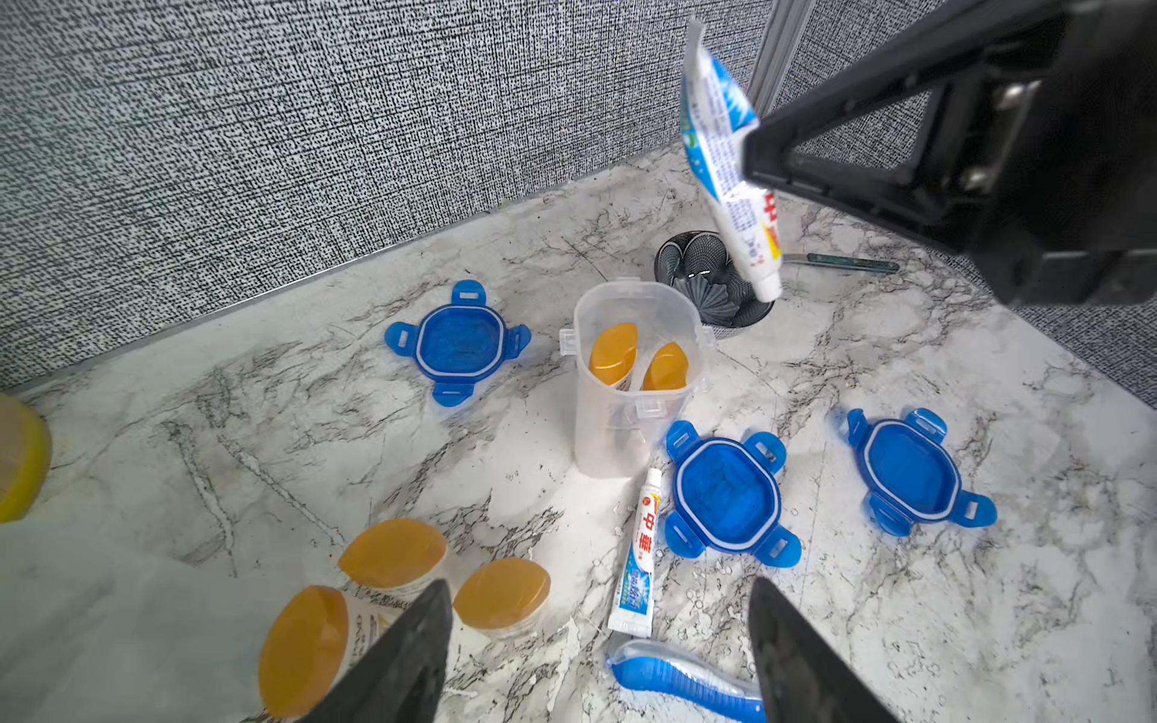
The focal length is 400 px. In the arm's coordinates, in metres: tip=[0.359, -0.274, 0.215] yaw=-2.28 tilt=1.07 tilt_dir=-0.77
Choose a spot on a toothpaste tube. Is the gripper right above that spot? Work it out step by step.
Toothpaste tube: pixel (633, 611)
Spot straight below the gripper: (559, 639)
Error right in the picture ≈ 0.048 m
Error up in the picture ≈ 0.015 m
Picture right, in the arm's axes = (cos(yaw), sin(yaw)) = (cos(-2.28), sin(-2.28)) = (-0.651, -0.759)
Picture up, in the arm's axes = (-sin(yaw), cos(yaw)) = (0.759, -0.651)
Move = error right · picture right + error up · picture up = 0.048 · (-0.651, -0.759) + 0.015 · (0.759, -0.651) = (-0.020, -0.046) m
Target = tip + move = (0.359, -0.274) + (-0.020, -0.046) = (0.339, -0.320) m
Length of the move = √((-0.020)² + (-0.046)²) = 0.050 m
Lined up (within 0.02 m)? 0.050 ≥ 0.02, so no
